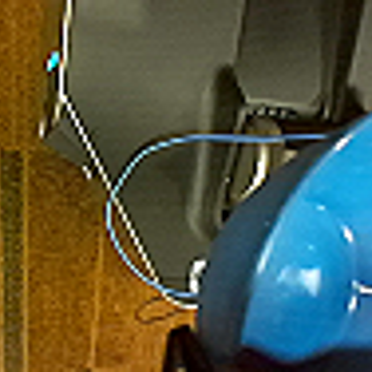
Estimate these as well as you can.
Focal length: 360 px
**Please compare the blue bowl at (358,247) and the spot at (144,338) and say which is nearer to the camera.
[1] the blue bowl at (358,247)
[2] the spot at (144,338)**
[1]

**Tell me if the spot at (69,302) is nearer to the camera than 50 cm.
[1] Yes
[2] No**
[2]

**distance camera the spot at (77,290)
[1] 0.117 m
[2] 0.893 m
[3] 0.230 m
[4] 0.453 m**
[2]

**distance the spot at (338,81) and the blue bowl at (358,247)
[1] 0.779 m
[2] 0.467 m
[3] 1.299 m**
[2]

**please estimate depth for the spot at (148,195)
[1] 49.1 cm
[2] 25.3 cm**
[1]

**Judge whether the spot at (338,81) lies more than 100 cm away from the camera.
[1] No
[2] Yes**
[1]

